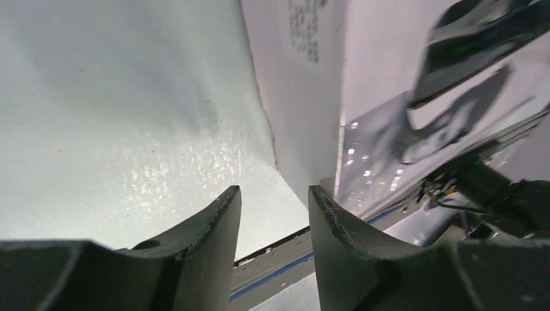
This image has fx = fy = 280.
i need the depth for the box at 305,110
Roughly 11.6 cm.
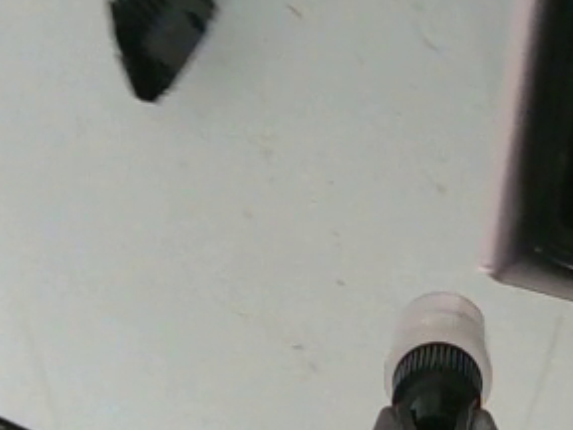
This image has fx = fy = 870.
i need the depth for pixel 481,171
Roughly 30.9 cm.
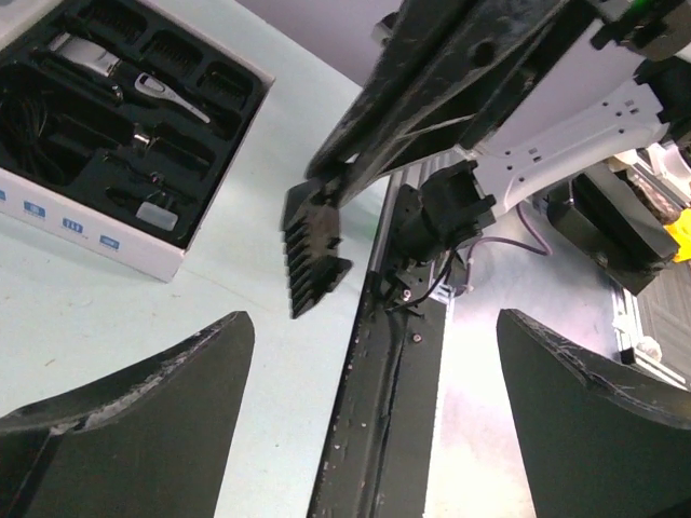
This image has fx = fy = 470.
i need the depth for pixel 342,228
Roughly 58.8 cm.
